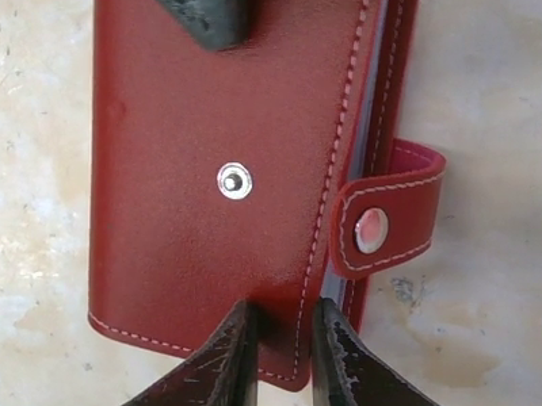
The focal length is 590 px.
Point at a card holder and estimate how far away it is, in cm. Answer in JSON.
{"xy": [264, 195], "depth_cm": 13.5}
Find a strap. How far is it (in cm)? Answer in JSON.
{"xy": [388, 202], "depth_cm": 12.4}
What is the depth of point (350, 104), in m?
0.124
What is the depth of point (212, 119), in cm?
13.3
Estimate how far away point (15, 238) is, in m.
0.191
